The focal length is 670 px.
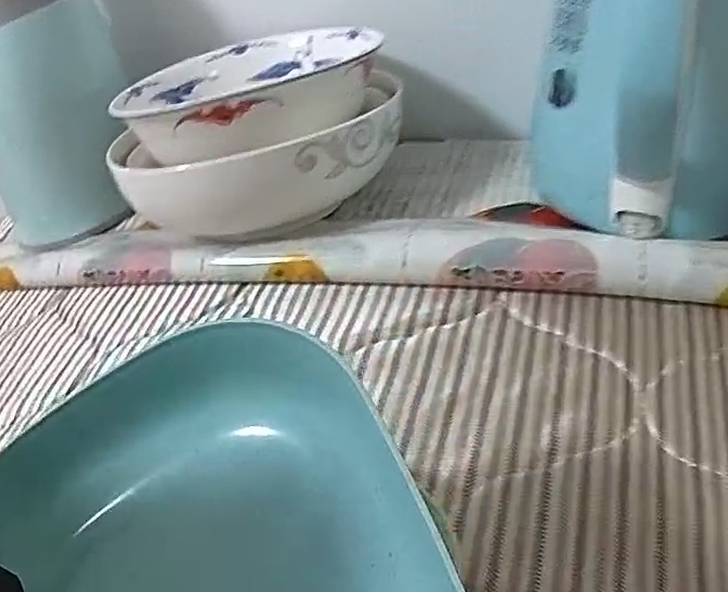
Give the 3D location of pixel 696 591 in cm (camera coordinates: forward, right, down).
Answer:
(20.4, 12.1, 10.4)

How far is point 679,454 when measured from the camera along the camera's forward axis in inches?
10.00

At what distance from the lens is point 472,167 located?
0.470 m

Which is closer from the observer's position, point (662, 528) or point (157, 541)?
point (157, 541)

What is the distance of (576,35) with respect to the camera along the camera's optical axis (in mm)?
325

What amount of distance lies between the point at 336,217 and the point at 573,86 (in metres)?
0.175

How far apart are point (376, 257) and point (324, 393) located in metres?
0.194

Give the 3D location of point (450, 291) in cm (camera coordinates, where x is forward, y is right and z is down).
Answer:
(36.2, 4.6, -0.3)

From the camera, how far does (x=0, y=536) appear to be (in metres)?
0.170

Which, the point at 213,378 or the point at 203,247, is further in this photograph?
the point at 203,247

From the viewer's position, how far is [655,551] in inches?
8.71

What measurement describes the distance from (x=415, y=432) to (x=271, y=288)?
143 mm

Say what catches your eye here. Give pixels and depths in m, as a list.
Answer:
- striped quilt [622,478]: 0.251 m
- jug [37,88]: 0.427 m
- light blue squarish plate [210,543]: 0.165 m

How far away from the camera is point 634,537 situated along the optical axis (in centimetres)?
22.8

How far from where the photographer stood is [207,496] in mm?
174

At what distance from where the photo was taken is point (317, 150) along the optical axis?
36.0 cm

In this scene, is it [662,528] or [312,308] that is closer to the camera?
[662,528]

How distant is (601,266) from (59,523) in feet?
0.882
